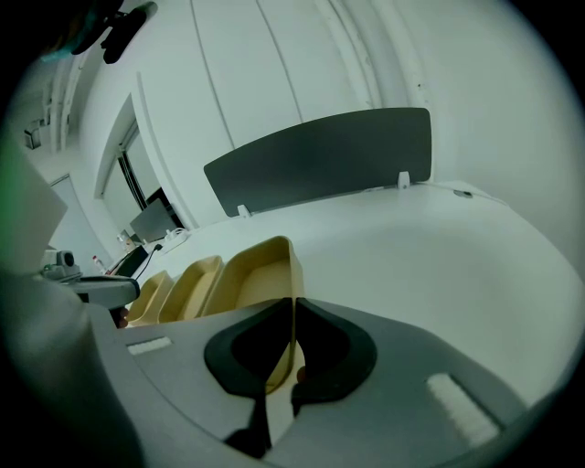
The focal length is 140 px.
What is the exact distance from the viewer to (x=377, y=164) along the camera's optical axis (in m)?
0.360

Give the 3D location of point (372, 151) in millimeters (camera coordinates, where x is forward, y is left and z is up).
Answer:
(340, -232, 239)

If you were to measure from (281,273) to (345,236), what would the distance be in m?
0.166

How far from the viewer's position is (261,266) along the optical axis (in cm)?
20.9

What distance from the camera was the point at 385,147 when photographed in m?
0.324

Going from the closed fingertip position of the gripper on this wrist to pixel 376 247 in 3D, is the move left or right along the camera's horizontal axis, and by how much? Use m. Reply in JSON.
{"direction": "right", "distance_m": 0.158}

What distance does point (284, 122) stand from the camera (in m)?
0.433

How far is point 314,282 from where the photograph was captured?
0.694ft

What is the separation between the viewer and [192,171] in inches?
22.77

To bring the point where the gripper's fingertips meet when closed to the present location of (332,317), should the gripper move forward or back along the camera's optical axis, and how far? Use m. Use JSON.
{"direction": "back", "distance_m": 0.035}

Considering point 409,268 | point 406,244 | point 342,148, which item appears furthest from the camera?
point 342,148

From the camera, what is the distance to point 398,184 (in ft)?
1.230

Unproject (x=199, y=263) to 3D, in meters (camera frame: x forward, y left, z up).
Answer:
(0.288, 0.225, -0.076)

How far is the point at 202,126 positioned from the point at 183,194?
40.0 centimetres

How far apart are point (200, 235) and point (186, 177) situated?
0.345 m

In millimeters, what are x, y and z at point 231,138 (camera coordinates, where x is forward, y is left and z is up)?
(484, 260, 392)

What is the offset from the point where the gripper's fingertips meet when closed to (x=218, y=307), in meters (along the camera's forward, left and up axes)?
(0.048, 0.093, -0.046)

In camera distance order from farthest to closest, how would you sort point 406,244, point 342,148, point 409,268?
1. point 342,148
2. point 406,244
3. point 409,268

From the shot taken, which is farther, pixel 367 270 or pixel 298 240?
pixel 298 240

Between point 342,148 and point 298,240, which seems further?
point 342,148

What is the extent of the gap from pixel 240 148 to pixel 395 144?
479 millimetres

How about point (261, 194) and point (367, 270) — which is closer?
point (367, 270)

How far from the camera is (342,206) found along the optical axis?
0.396m

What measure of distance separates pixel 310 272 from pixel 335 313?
15.5 centimetres

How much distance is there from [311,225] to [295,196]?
16.2cm

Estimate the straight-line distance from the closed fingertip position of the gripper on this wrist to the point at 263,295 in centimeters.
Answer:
7.8

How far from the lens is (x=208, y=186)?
614mm
